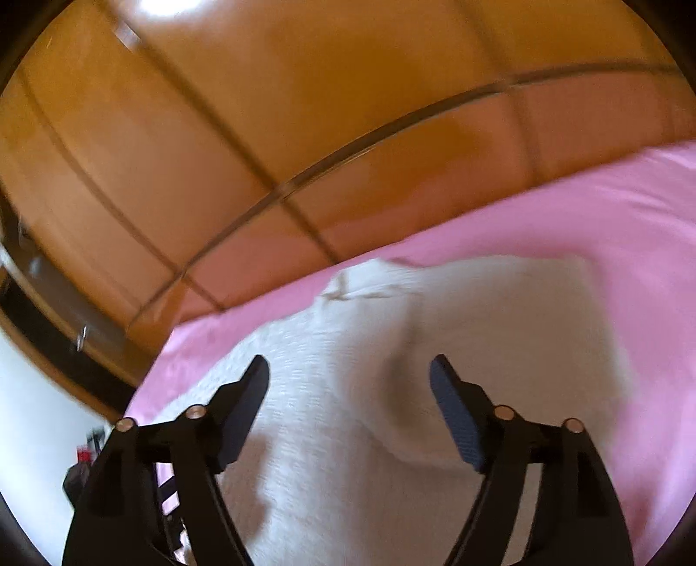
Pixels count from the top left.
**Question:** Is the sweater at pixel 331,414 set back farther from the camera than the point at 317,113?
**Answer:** no

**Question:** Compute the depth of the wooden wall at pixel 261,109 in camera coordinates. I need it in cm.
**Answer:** 33.1 centimetres

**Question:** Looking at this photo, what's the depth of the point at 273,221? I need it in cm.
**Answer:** 48.9 centimetres

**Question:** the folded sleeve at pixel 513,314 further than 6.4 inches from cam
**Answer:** yes

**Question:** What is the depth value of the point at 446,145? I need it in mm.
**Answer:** 337 millimetres

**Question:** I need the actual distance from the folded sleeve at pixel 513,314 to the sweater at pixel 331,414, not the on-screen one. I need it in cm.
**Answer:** 20.7 centimetres

